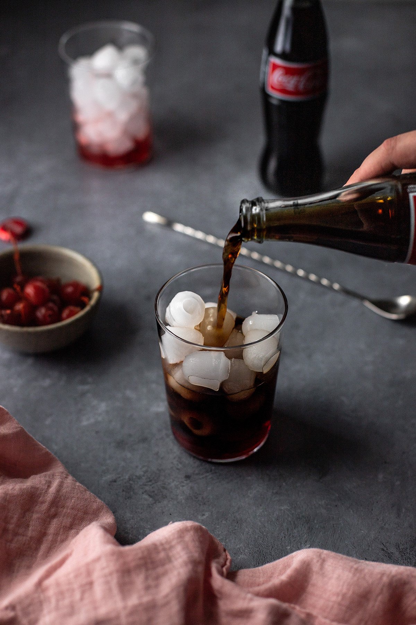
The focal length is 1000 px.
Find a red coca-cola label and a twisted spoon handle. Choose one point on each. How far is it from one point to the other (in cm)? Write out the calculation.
Red coca-cola label: pixel (295, 78), depth ≈ 83.3 cm
Twisted spoon handle: pixel (249, 253), depth ≈ 83.2 cm
Gap in the image plane ≈ 15.1 cm
Depth gap = 83.3 - 83.2 = 0.1 cm
Distance = sqrt(gap in the image plane^2 + depth gap^2) = sqrt(15.1^2 + 0.1^2) = 15.1 cm
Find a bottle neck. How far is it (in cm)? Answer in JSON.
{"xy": [274, 207], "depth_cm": 60.8}
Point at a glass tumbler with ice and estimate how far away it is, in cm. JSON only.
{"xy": [220, 360], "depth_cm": 59.1}
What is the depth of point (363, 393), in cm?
70.5
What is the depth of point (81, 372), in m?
0.723
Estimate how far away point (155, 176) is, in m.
0.945
